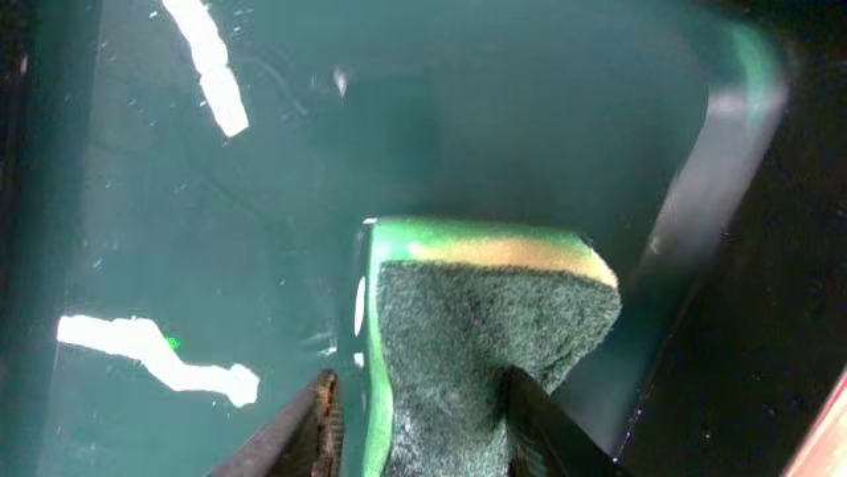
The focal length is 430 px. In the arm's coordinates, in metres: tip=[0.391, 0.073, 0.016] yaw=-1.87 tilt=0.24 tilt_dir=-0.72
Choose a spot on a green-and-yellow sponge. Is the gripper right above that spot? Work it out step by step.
Green-and-yellow sponge: pixel (490, 330)
Where the gripper would land: (419, 391)
Gap right in the image ~ 0.014 m
Gap up in the image ~ 0.017 m
Image right, in the arm's axes = (cos(yaw), sin(yaw)) = (cos(-1.87), sin(-1.87)) = (-0.295, -0.956)
Image up, in the arm's axes = (-sin(yaw), cos(yaw)) = (0.956, -0.295)
Move = gap right * image right + gap up * image up = 0.014 * (-0.295, -0.956) + 0.017 * (0.956, -0.295) = (0.012, -0.018) m
New position = tip + move = (0.391, 0.073) + (0.012, -0.018) = (0.403, 0.055) m
Distance to move = sqrt(0.012**2 + (-0.018)**2) = 0.022 m
Lined up (within 0.02 m)? 0.022 >= 0.02, so no
